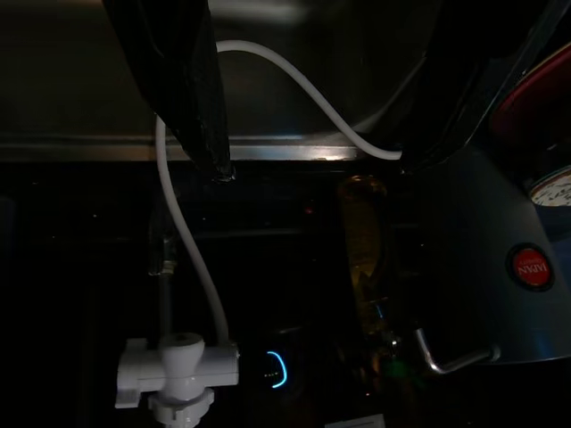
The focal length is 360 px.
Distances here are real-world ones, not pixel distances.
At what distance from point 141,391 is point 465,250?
1.070 ft

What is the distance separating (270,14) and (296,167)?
0.204 meters

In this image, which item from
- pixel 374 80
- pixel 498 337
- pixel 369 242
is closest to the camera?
pixel 498 337

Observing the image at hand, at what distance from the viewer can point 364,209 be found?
50.7 centimetres

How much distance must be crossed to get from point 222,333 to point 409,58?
12.57 inches

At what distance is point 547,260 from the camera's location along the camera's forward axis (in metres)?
0.348

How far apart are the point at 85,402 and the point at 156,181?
0.907 ft

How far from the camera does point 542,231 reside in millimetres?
366

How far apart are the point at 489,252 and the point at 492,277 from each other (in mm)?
25

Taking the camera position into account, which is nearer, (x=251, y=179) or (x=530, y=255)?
(x=530, y=255)

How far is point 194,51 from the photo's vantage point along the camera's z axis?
66 millimetres

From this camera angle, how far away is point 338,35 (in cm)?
43.9

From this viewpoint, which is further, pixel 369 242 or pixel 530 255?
pixel 369 242

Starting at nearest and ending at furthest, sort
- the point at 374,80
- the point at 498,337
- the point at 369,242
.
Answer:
1. the point at 498,337
2. the point at 374,80
3. the point at 369,242

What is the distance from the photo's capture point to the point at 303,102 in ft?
1.451

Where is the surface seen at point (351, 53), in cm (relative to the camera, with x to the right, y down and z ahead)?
(8.4, -20.4, 42.4)

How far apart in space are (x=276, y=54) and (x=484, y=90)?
40.2 cm

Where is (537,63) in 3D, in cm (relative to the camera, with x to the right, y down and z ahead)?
(20.3, -12.6, 27.6)

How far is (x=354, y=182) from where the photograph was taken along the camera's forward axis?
19.74 inches

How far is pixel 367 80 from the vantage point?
0.412 meters

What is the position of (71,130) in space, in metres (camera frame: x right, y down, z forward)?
(-0.231, -0.100, 0.382)

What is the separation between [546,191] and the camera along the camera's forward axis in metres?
0.346

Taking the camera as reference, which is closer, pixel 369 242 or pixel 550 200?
pixel 550 200
